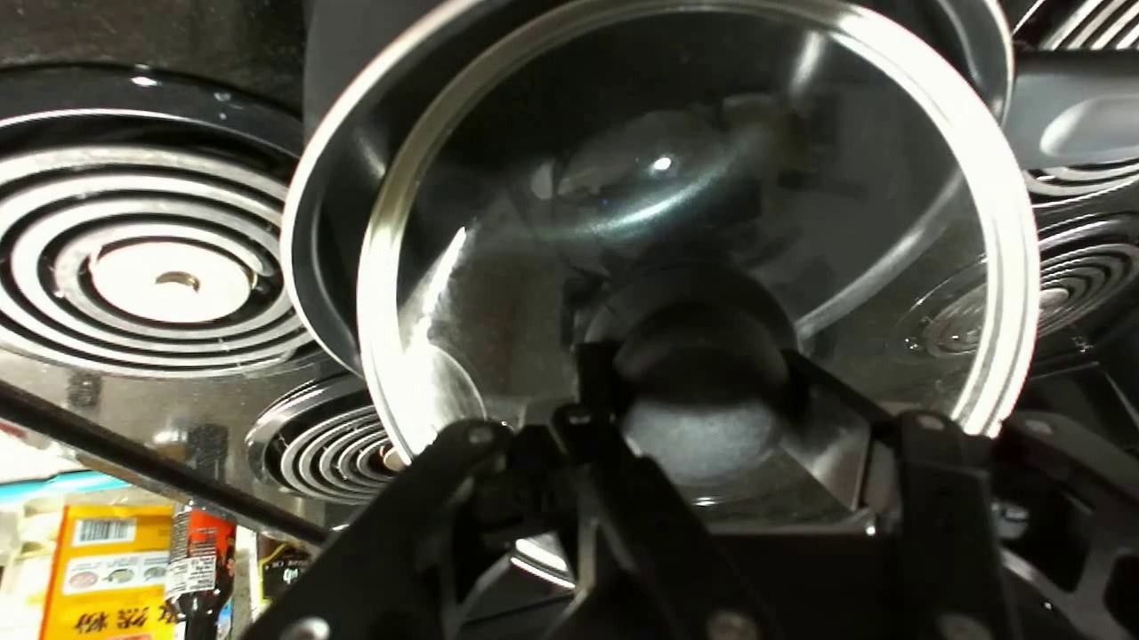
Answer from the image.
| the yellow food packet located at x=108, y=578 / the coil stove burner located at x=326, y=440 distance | 289 mm |
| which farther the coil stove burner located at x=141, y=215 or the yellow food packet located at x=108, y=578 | The yellow food packet |
